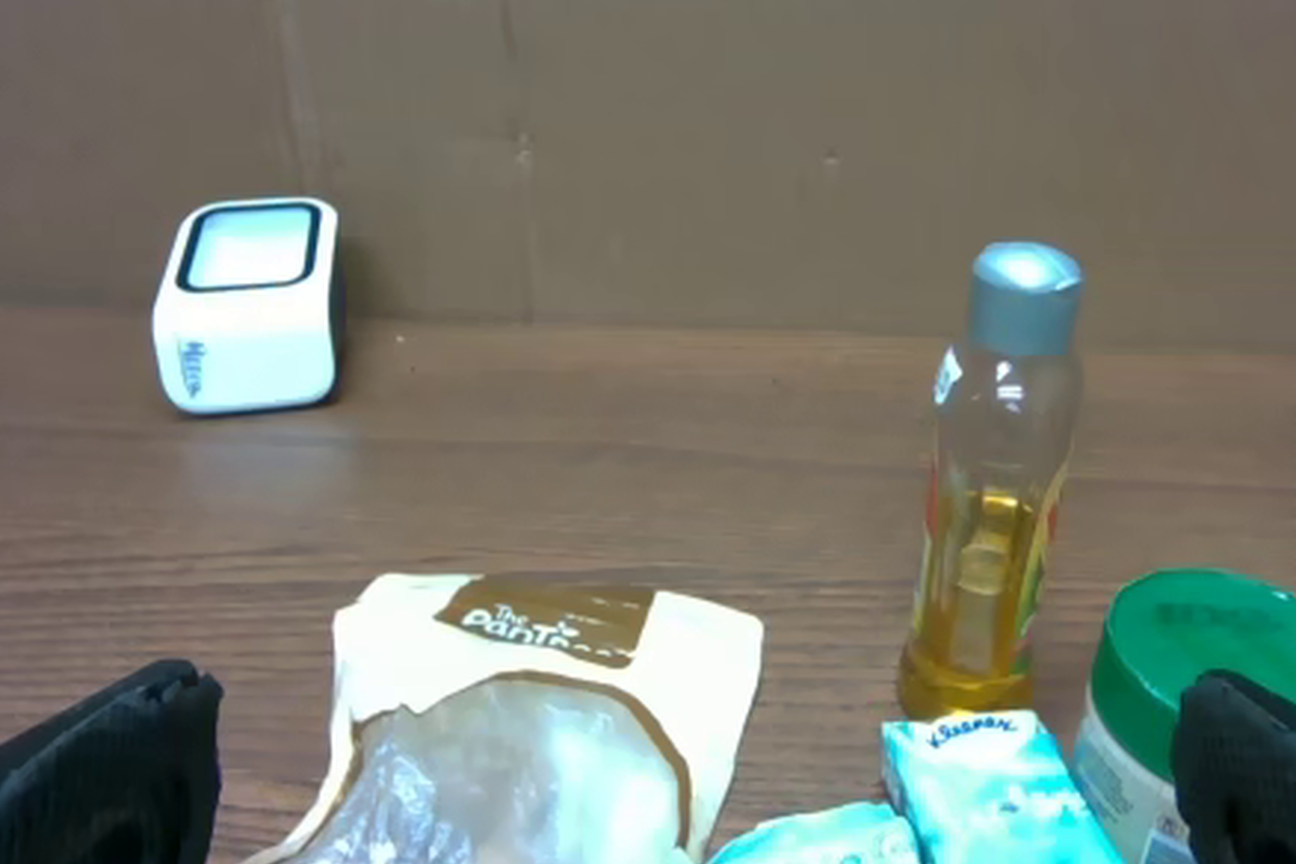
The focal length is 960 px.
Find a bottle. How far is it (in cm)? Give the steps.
Pixel: (1010, 365)
Endpoints: (930, 475), (1056, 491)
Size in pixels = sqrt((1056 - 930)**2 + (491 - 475)**2) = 127 px
Actual size ~ 3.7 cm
Depth = focal length * actual size / size in pixels = 960 * 3.7 / 127 = 28.0 cm
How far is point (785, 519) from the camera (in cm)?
44.0
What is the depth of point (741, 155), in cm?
58.8
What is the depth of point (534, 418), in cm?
52.6
